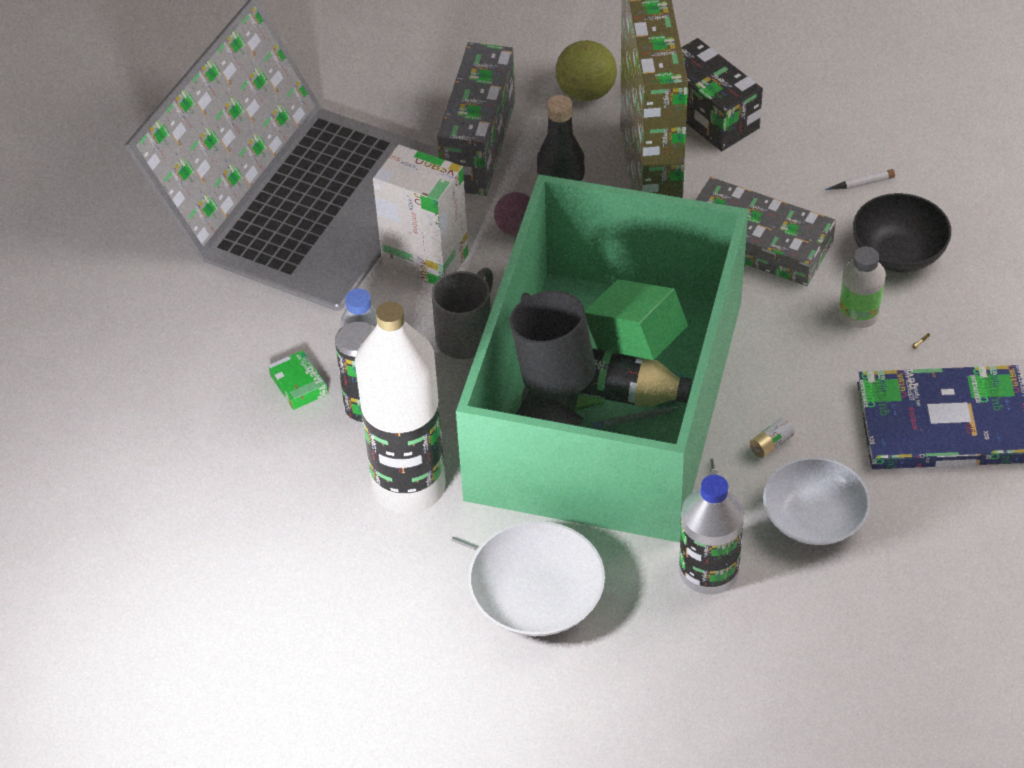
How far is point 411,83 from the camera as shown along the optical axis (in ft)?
10.201

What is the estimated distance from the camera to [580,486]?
2572mm

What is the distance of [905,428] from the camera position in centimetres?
267.7

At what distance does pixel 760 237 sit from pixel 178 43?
900 mm

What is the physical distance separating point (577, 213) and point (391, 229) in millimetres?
239

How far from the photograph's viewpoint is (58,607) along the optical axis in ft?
8.452

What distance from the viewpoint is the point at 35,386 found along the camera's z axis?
278.5 cm

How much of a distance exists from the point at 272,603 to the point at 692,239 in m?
0.680

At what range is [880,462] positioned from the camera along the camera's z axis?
8.712ft

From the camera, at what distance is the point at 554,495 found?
102.31 inches

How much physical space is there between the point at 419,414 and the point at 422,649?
26.4 centimetres

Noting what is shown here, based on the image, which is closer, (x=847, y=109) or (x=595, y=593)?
(x=595, y=593)

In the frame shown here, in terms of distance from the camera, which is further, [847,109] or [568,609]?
[847,109]

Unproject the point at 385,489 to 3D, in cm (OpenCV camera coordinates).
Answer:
(-14.7, 12.3, 261.9)

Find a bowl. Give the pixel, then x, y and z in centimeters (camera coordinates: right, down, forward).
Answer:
[903,231], at (50.4, -19.6, 290.0)

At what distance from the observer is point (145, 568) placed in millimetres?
2607

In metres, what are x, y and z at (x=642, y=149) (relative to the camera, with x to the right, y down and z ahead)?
(0.160, -0.288, 2.765)

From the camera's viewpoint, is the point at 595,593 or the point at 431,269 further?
the point at 431,269
